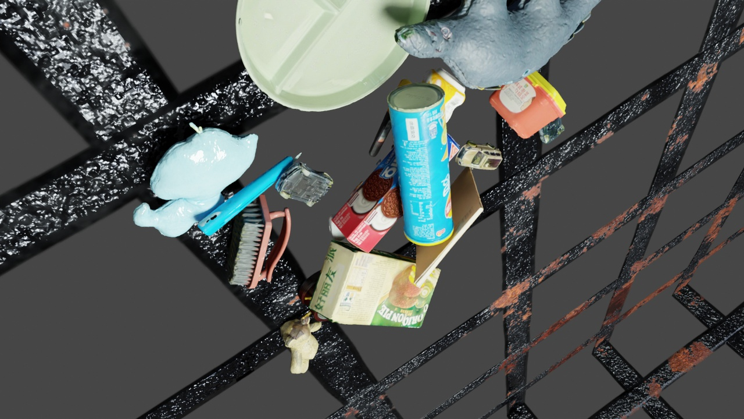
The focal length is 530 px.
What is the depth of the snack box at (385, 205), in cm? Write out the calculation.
Edges: (449, 135), (352, 245)
Actual size across the line of sight ≈ 21.3 cm
Size in the image = sqrt((449 - 352)^2 + (245 - 135)^2) = 147 px
Distance = focal length * actual size / size in the image = 530 * 21.3 / 147 = 76.8 cm
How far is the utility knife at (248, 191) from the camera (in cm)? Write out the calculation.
Edges: (201, 231), (298, 155)
Actual size across the line of sight ≈ 15.2 cm
Size in the image = sqrt((298 - 201)^2 + (231 - 155)^2) = 123 px
Distance = focal length * actual size / size in the image = 530 * 15.2 / 123 = 65.5 cm
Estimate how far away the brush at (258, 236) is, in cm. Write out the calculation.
Edges: (264, 194), (242, 286)
Actual size across the line of sight ≈ 12.7 cm
Size in the image = sqrt((264 - 242)^2 + (286 - 194)^2) = 95 px
Distance = focal length * actual size / size in the image = 530 * 12.7 / 95 = 70.9 cm
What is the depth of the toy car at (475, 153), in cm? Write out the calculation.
Edges: (457, 153), (501, 161)
Actual size across the line of sight ≈ 7.5 cm
Size in the image = sqrt((501 - 457)^2 + (161 - 153)^2) = 45 px
Distance = focal length * actual size / size in the image = 530 * 7.5 / 45 = 88.3 cm
